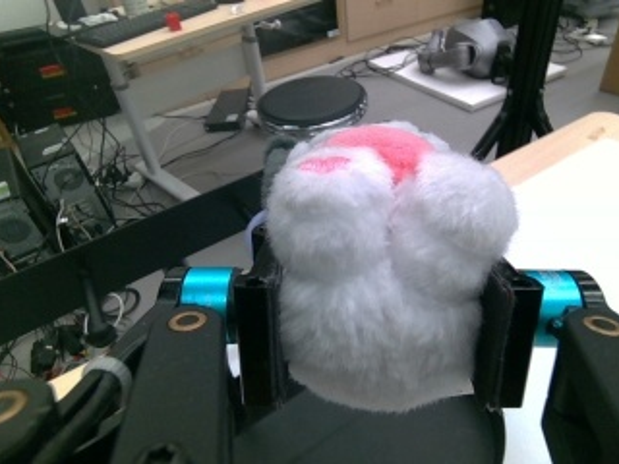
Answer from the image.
Input: Tell me the distance between the camera and the point at (136, 207).
Output: 5.5 ft, roughly.
Input: Camera-to-point at (58, 97) range?
Output: Roughly 7.5 ft.
Input: The point at (610, 273) — depth?
Output: Approximately 1.2 ft.
Input: Which of the point at (445, 290) and the point at (434, 107) is at the front, depth-wise?
Output: Going with the point at (445, 290).
Input: Which of the point at (442, 62) and the white plush toy near (387, 277) is the camera farther from?
Output: The point at (442, 62).
Input: How far is the point at (312, 105) from me, looking through this camera?
Output: Roughly 3.8 ft.
